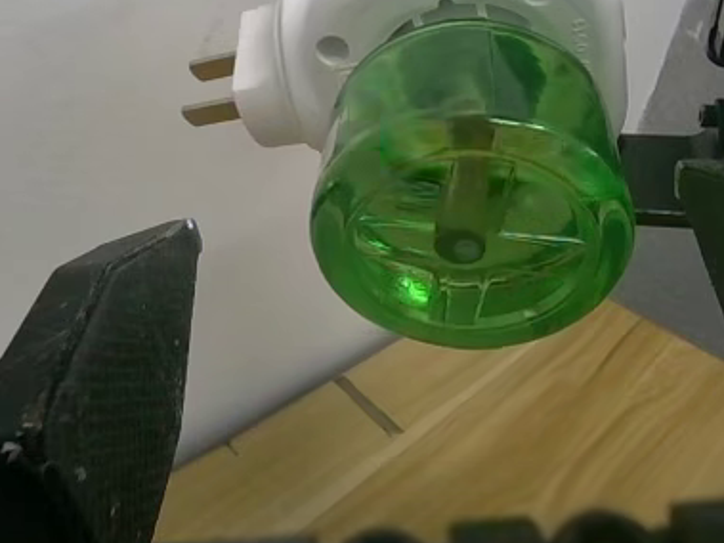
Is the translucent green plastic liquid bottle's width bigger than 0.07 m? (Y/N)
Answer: N
